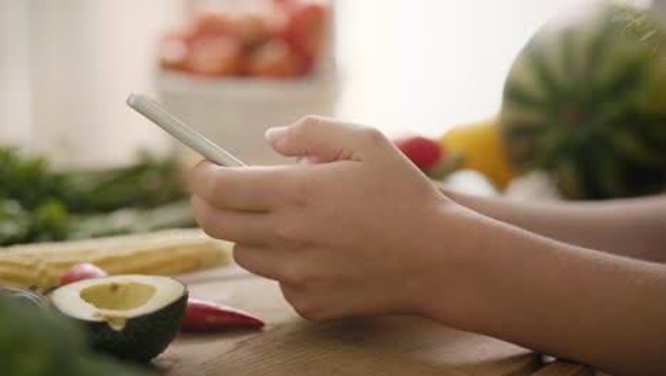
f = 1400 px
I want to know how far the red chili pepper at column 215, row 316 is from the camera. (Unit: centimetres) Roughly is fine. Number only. 92
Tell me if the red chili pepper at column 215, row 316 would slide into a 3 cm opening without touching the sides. yes
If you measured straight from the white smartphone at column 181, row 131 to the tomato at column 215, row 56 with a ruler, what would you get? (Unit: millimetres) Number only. 893
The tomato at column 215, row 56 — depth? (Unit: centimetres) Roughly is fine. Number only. 176
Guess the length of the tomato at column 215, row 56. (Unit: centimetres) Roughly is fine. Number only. 7
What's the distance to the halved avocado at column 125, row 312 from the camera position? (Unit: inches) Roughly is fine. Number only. 33
